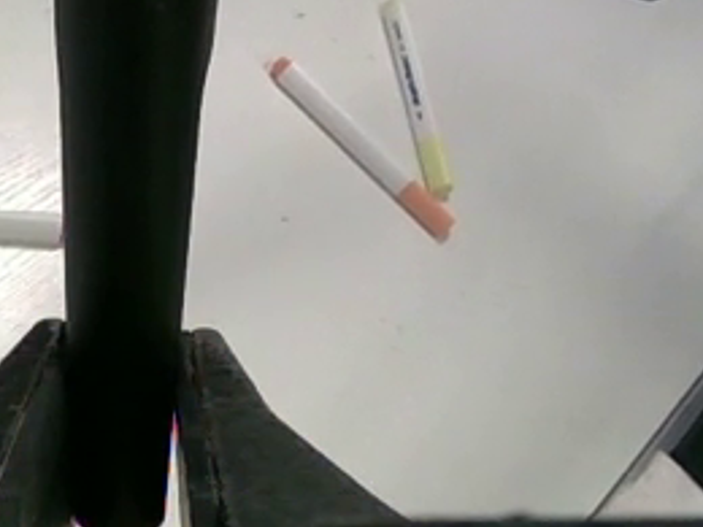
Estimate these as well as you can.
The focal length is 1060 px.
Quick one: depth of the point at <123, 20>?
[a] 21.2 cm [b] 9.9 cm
[b] 9.9 cm
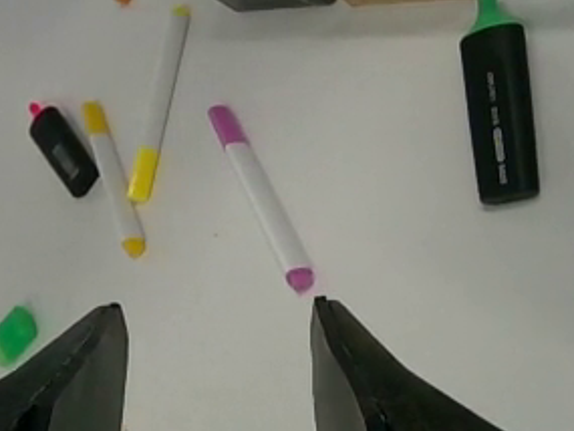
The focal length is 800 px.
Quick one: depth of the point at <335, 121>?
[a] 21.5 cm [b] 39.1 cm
[b] 39.1 cm
